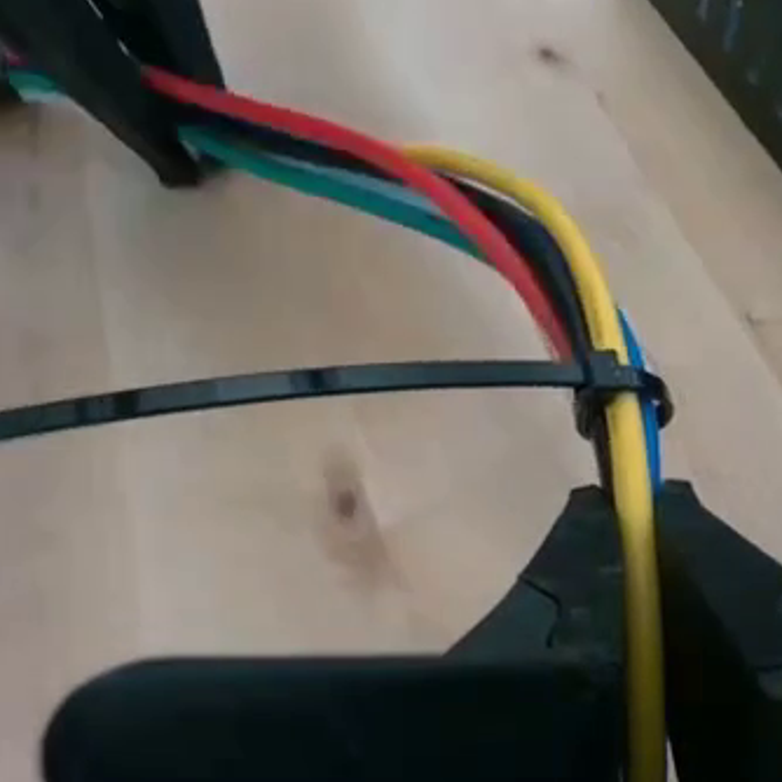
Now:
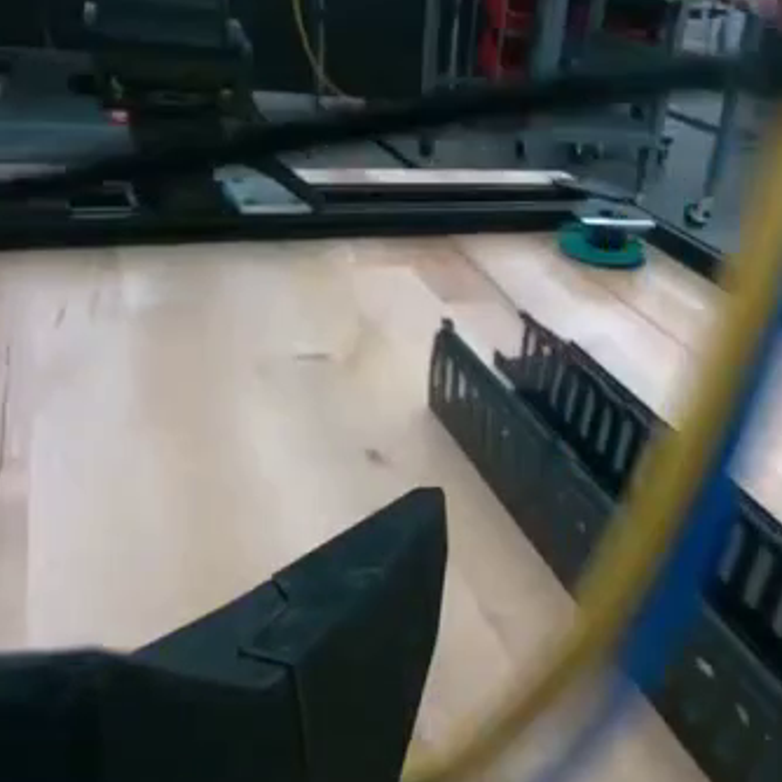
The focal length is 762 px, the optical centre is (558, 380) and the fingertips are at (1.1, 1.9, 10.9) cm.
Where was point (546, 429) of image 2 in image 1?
out of view
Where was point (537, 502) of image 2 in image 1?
out of view
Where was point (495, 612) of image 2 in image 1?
[754, 312]
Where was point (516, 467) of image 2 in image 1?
out of view
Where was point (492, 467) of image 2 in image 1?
[736, 69]
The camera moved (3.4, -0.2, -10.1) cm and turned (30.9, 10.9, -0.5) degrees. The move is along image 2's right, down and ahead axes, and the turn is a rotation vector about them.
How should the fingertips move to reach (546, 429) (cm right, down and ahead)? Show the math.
Match in image 1: out of view, so can't triangulate
Depth ~ 29.2 cm
Right of the camera = (x - centre x) * depth / focal length = (546 - 558) * 29.2 / 762 = -0.5 cm
Down from the camera = (y - centre y) * depth / focal length = (429 - 380) * 29.2 / 762 = 1.9 cm
Offset = (right, down, depth) - fingertips = (-0.5, 1.9, 29.2) - (1.1, 1.9, 10.9) = (-1.6, 0.0, 18.3) cm
Between the fingers? no
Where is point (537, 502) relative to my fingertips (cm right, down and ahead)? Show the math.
Match in image 1: out of view, so can't triangulate
Depth ~ 29.5 cm
Right of the camera = (x - centre x) * depth / focal length = (537 - 558) * 29.5 / 762 = -0.8 cm
Down from the camera = (y - centre y) * depth / focal length = (502 - 380) * 29.5 / 762 = 4.7 cm
Offset = (right, down, depth) - fingertips = (-0.8, 4.7, 29.5) - (1.1, 1.9, 10.9) = (-1.9, 2.8, 18.6) cm
Between the fingers? no
